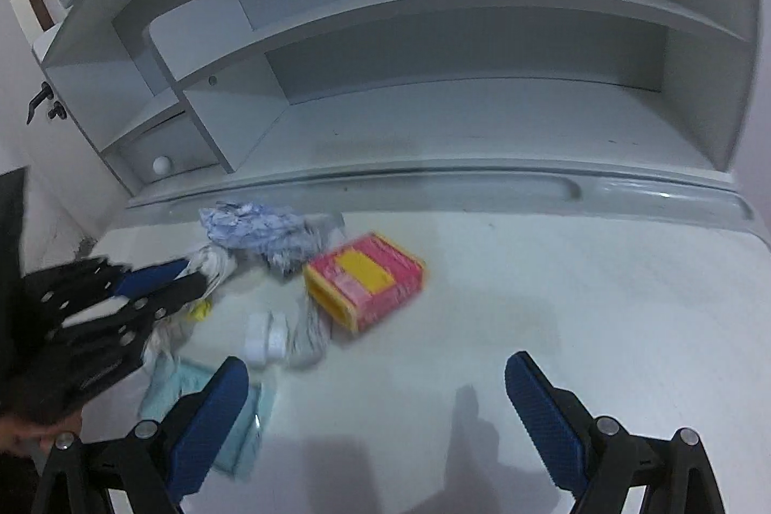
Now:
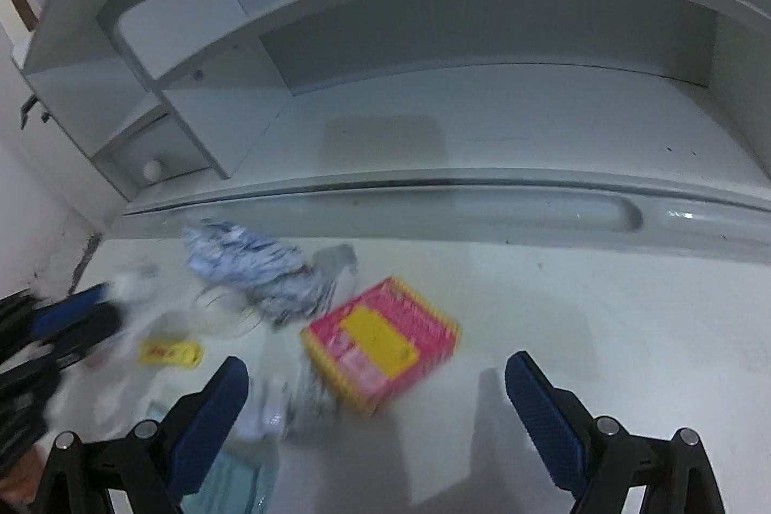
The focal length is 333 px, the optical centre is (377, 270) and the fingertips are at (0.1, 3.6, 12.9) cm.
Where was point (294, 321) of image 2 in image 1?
[298, 274]
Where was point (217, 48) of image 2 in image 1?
[233, 58]
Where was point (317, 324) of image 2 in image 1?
[316, 263]
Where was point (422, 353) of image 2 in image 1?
[397, 278]
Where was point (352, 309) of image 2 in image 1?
[343, 251]
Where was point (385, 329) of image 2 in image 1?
[368, 262]
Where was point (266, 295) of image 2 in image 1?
[275, 250]
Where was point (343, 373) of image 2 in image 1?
[336, 292]
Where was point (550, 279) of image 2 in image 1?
[500, 235]
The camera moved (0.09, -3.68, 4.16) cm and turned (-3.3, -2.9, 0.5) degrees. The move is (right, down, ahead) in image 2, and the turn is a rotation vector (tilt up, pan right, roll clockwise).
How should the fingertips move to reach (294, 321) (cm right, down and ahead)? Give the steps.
Same point in image 1: (298, 274)
Lens distortion: small
With the camera's turn undone = (298, 274) rotated by (3.3, 2.9, -0.5) degrees = (316, 255)
Shift in y = 255 - 321 = -66 px
Pixels from centre = 255 - 270 = -15 px
Depth = (focal length * move down - pixels from centre * move ahead) / shift = (333 * (-3.68) - (-15) * 4.16) / (-66) = (-1225.44 - (-62.4)) / (-66) = -1163.04 / (-66) = 17.6 cm
Right of the camera ≈ -4.6 cm
Down from the camera ≈ 2.8 cm
Offset = (right, down, depth) - fingertips = (-4.6, 2.8, 17.6) - (0.1, 3.6, 12.9) = (-4.7, -0.8, 4.7) cm
If I closed now, would that point be between the fingertips? no
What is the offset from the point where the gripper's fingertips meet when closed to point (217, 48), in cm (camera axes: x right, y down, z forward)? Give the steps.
Same point in image 1: (233, 58)
Lens distortion: too large to triangulate
Depth by eye ≈ 16.6 cm
Right of the camera ≈ -10.7 cm
Down from the camera ≈ -14.9 cm
Offset = (right, down, depth) - fingertips = (-10.7, -14.9, 16.6) - (0.1, 3.6, 12.9) = (-10.8, -18.5, 3.7) cm
If I closed now, would that point be between the fingertips? no
